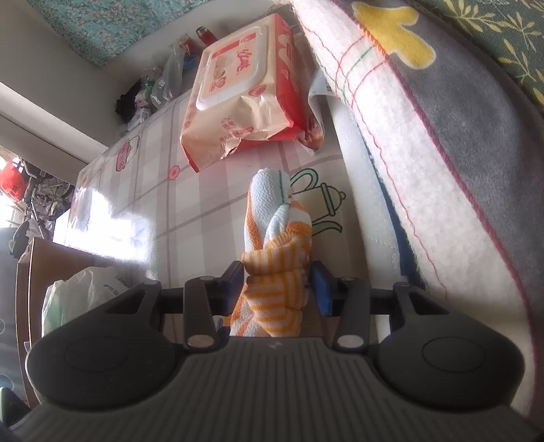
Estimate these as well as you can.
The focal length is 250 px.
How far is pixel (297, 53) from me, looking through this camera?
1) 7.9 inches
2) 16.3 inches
1
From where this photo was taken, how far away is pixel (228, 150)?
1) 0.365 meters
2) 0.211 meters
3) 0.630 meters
2
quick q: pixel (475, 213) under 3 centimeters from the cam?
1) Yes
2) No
2
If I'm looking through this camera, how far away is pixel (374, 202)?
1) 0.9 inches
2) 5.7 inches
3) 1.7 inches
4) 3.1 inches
2
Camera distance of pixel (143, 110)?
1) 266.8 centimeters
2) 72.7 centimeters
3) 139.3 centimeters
3
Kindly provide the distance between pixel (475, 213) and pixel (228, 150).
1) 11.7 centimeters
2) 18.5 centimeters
2
